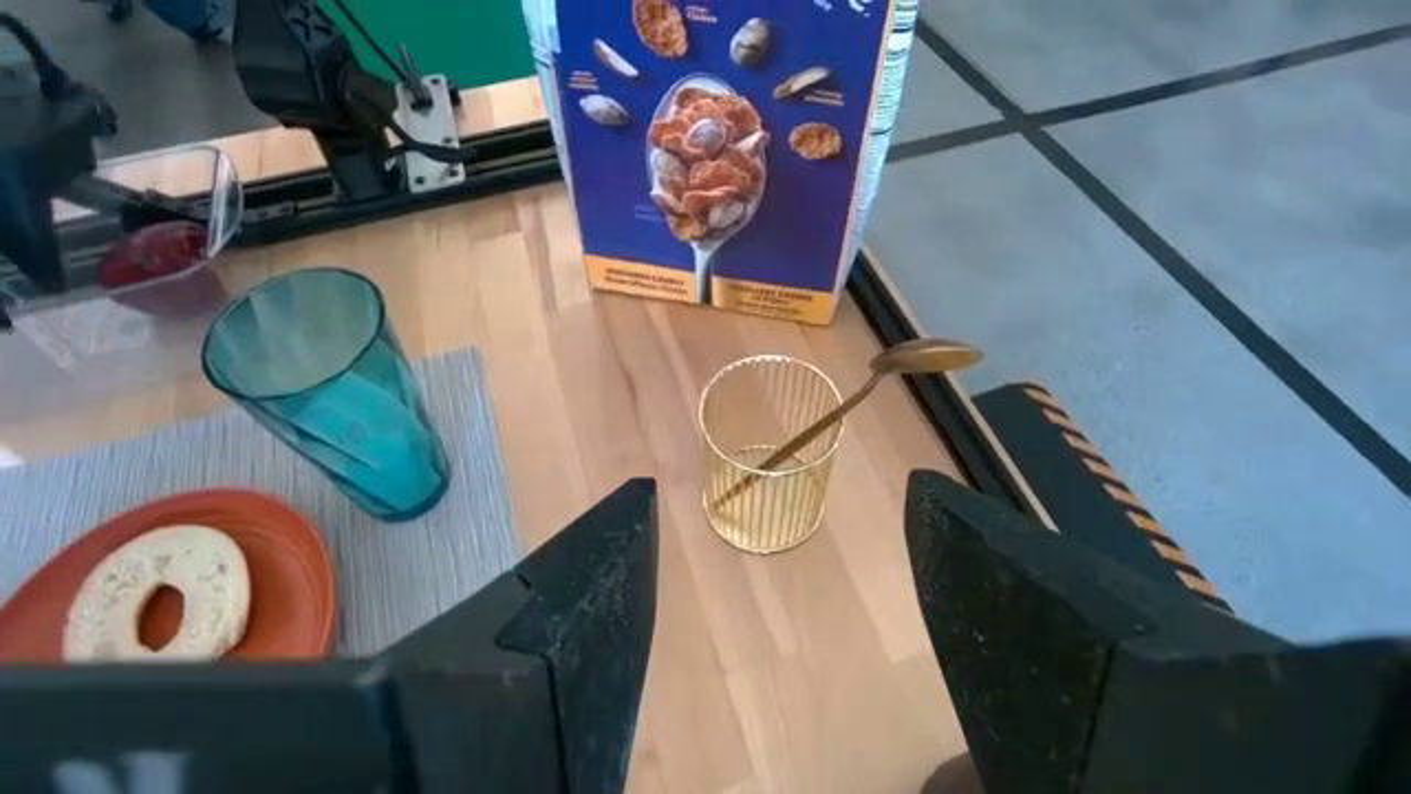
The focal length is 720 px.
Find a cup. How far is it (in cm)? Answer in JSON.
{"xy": [300, 351], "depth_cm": 37.7}
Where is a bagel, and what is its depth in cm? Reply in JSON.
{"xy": [188, 559], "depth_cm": 42.1}
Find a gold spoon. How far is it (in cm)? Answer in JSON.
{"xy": [922, 356], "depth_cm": 33.8}
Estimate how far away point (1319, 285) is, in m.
1.73
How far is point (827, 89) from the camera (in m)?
0.41
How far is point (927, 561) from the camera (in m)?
0.10
